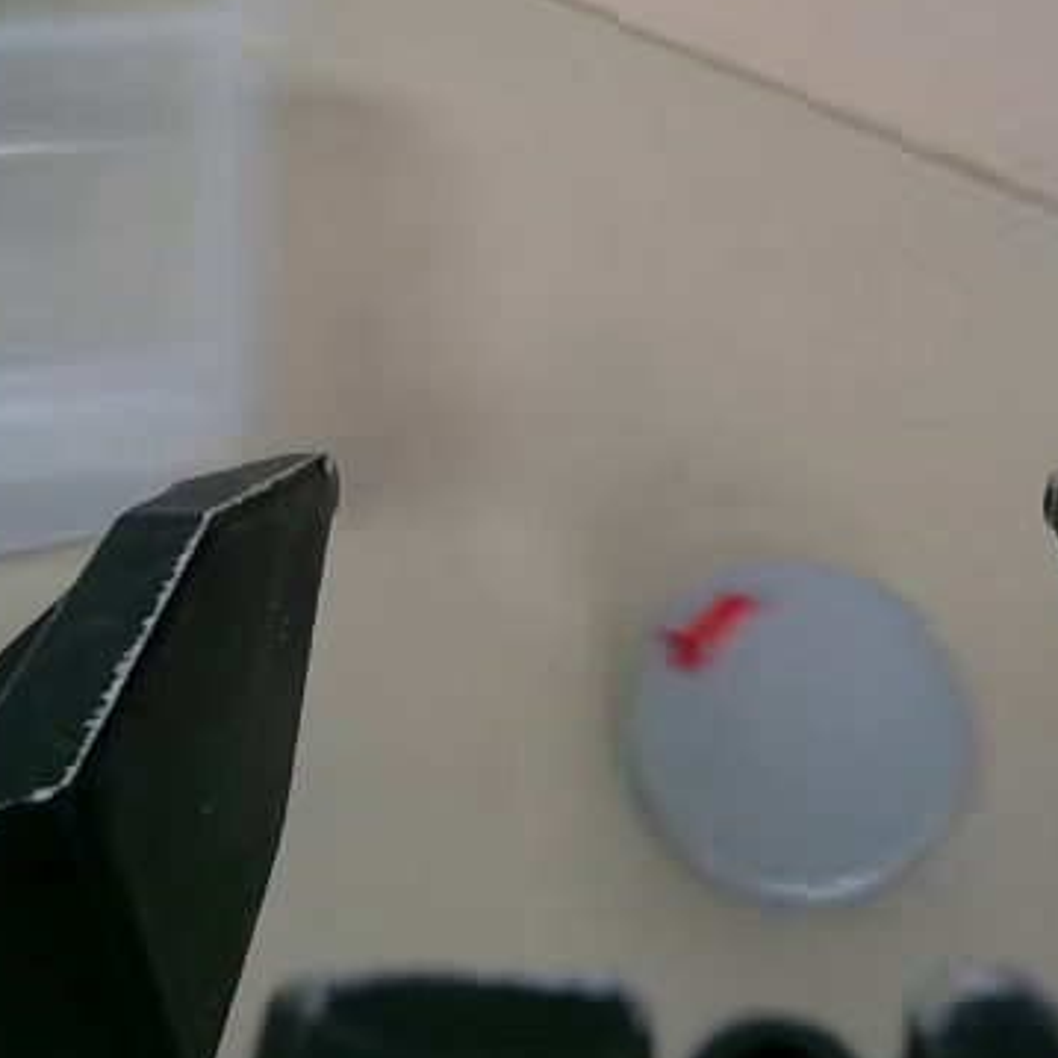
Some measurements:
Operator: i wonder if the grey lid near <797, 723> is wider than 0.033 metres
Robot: yes
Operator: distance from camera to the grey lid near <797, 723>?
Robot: Roughly 0.158 metres from the viewpoint.
